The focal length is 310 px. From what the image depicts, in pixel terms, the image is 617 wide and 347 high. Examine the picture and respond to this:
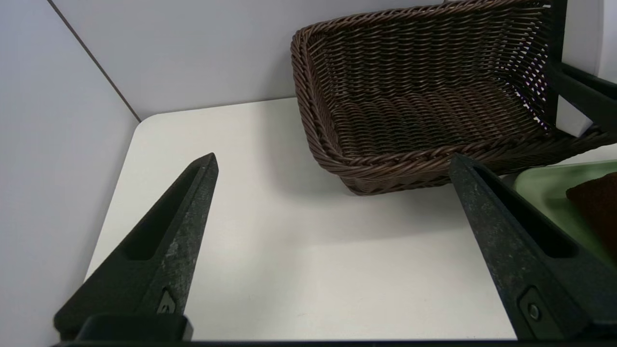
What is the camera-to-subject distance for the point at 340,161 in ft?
0.77

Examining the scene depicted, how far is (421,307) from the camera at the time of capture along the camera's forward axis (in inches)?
10.22

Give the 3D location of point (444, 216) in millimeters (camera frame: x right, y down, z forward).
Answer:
(136, 44, 304)

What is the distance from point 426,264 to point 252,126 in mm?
258

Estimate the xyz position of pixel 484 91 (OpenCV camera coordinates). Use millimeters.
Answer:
(221, -98, 381)

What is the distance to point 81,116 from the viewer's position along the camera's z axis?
1.099 ft

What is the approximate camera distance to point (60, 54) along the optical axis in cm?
31.7

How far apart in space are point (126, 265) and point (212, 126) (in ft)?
1.17

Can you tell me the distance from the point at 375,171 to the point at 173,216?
164 millimetres

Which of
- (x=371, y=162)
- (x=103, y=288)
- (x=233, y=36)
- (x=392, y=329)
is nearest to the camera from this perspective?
(x=103, y=288)

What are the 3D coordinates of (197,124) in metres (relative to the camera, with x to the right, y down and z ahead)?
(-0.143, -0.063, 0.414)

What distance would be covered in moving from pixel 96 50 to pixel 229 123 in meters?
0.17

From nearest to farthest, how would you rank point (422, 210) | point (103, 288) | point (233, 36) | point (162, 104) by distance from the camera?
point (103, 288) < point (422, 210) < point (233, 36) < point (162, 104)

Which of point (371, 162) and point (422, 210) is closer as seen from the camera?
point (371, 162)

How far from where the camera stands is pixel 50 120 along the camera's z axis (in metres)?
0.30

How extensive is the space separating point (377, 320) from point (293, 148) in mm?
204

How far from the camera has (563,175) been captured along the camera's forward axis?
1.018 feet

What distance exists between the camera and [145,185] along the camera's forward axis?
36.4 cm

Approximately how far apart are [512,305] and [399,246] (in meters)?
0.21

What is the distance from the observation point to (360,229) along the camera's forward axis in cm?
30.5

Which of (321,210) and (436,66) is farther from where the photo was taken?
(436,66)

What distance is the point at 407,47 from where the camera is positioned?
13.94 inches

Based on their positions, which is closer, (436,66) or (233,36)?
(233,36)
